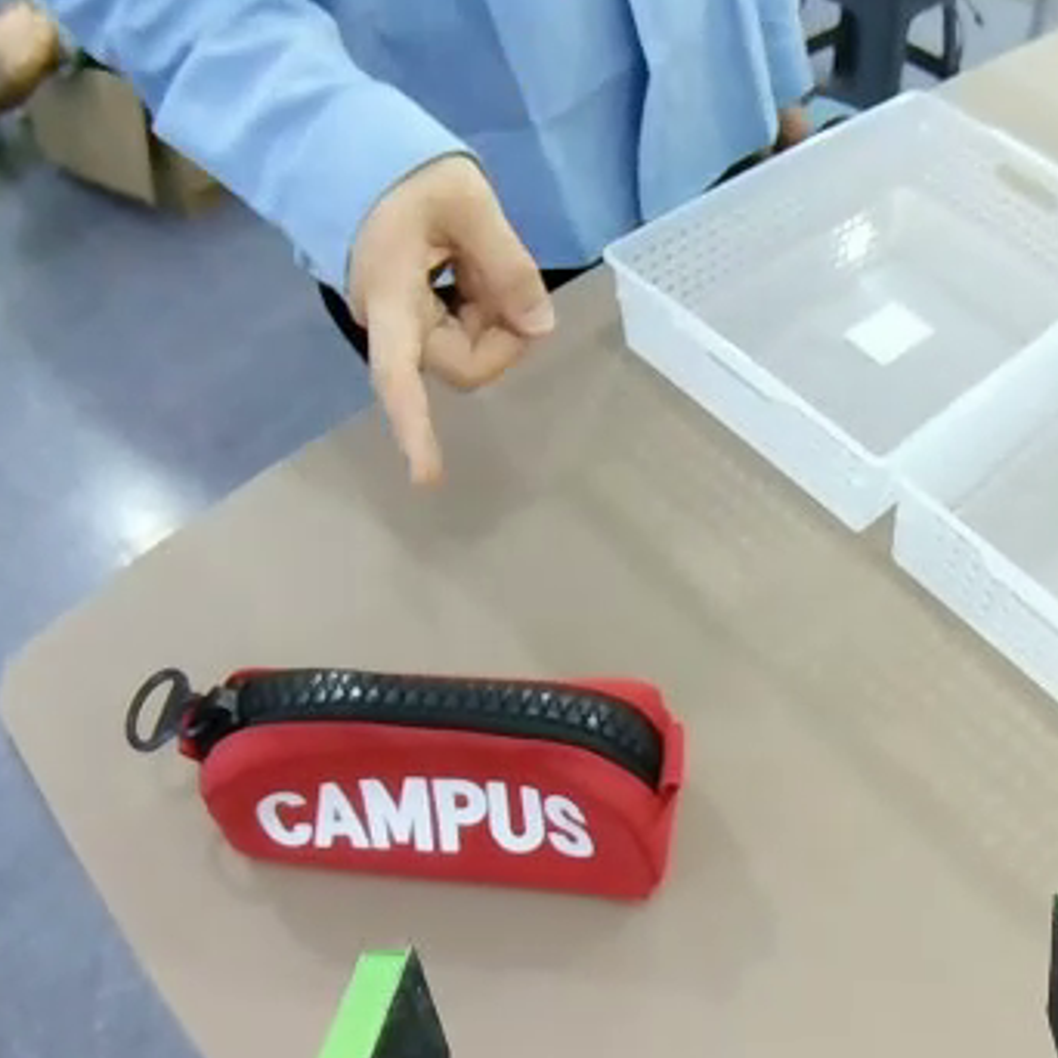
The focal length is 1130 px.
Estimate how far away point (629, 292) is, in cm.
61.4
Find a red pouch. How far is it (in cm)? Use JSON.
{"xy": [332, 768], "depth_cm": 45.7}
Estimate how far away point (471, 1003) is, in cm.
47.6
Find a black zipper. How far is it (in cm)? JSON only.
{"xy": [586, 722], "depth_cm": 43.5}
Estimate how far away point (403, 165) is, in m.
0.457
